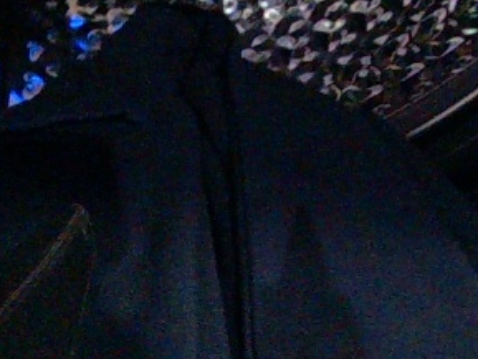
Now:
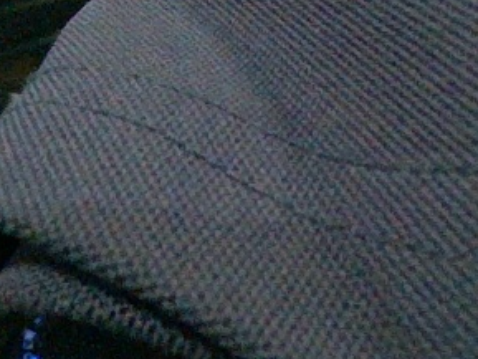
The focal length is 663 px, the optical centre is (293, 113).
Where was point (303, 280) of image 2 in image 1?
moved
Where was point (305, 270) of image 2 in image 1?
moved
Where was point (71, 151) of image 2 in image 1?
moved
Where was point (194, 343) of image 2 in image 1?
moved
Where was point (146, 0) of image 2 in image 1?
moved
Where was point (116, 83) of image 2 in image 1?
moved
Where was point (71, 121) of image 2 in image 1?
moved
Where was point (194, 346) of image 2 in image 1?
moved
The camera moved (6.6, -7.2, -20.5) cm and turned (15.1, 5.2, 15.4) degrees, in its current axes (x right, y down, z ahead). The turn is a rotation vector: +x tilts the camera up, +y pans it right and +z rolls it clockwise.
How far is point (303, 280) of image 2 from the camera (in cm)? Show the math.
In image 1: it moved, so can't triangulate
Depth ~ 6.0 cm
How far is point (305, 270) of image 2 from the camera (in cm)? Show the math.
In image 1: it moved, so can't triangulate
Depth ~ 6.0 cm
